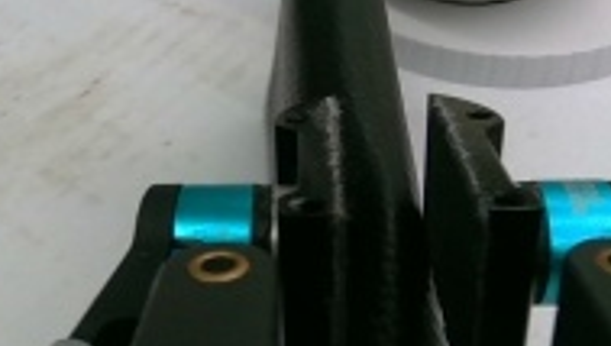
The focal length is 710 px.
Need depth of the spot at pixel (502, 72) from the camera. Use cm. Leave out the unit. 26.0
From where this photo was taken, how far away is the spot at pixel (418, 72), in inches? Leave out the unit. 10.7
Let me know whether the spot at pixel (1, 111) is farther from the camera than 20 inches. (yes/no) no
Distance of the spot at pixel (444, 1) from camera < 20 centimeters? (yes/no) no
